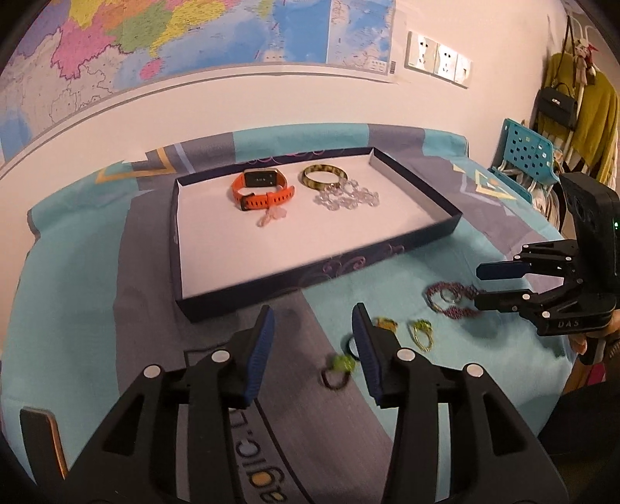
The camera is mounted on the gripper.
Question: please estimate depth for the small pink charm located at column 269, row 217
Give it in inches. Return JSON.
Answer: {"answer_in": 9.6}

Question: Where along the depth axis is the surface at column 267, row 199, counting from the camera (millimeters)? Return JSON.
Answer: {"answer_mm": 247}

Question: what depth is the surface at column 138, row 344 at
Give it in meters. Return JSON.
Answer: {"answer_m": 0.136}

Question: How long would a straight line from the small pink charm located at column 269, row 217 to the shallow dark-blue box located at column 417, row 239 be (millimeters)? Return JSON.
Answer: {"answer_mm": 151}

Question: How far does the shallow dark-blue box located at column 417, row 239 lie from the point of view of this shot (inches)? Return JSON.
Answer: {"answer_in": 8.6}

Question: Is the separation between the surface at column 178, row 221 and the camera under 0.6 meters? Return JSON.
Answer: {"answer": true}

